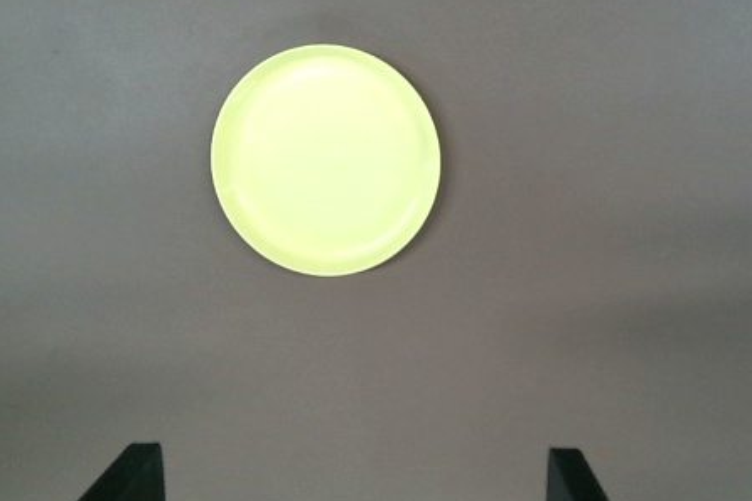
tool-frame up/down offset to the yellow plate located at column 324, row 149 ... up 80 mm
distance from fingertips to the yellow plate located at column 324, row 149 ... 397 mm
